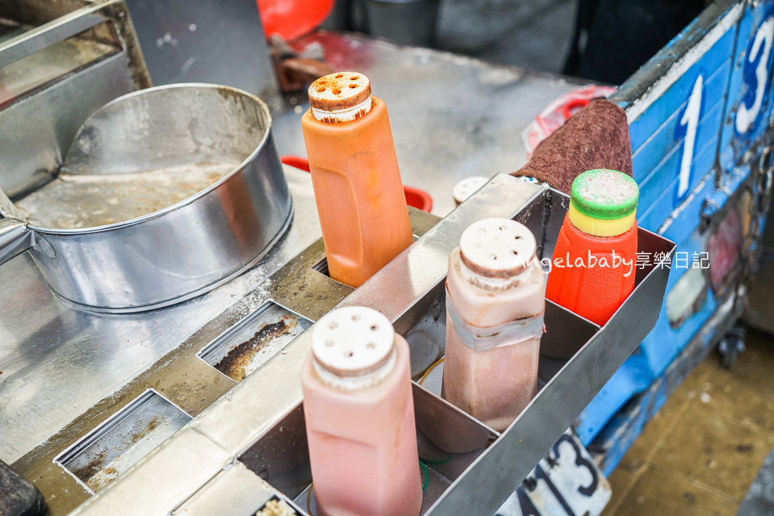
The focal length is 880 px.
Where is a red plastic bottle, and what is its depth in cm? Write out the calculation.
Position in the image: (597, 246)
Endpoints: (584, 315), (609, 170)
Apparent size = √((609 - 584)² + (315 - 170)²) = 147 px
Real size ≈ 11.2 cm
Distance from the camera = focal length · real size / apparent size = 880 · 11.2 / 147 = 67.0 cm
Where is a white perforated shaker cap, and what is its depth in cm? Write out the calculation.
Position in the image: (353, 341)
Endpoints: (312, 346), (394, 336)
Apparent size = √((394 - 312)² + (346 - 336)²) = 83 px
Real size ≈ 5.0 cm
Distance from the camera = focal length · real size / apparent size = 880 · 5.0 / 83 = 53.0 cm
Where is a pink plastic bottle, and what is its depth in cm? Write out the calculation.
Position in the image: (494, 321)
Endpoints: (489, 425), (498, 219)
Apparent size = √((498 - 489)² + (425 - 219)²) = 206 px
Real size ≈ 14.0 cm
Distance from the camera = focal length · real size / apparent size = 880 · 14.0 / 206 = 59.8 cm
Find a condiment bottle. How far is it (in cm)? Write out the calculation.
Position in the image: (355, 177)
Endpoints: (339, 72), (369, 276)
Apparent size = √((369 - 339)² + (276 - 72)²) = 206 px
Real size ≈ 17.0 cm
Distance from the camera = focal length · real size / apparent size = 880 · 17.0 / 206 = 72.6 cm
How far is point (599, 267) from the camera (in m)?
0.663
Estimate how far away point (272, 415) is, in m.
0.625
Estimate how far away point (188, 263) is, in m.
0.816
